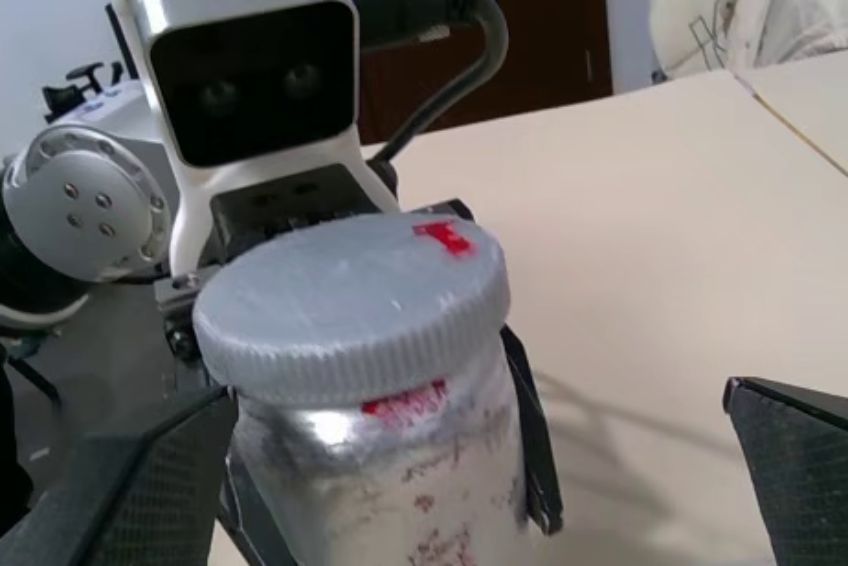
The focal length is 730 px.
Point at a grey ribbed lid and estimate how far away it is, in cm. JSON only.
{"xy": [353, 311], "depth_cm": 9.8}
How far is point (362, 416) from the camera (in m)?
0.096
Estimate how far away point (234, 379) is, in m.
0.100
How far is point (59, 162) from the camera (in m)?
0.241
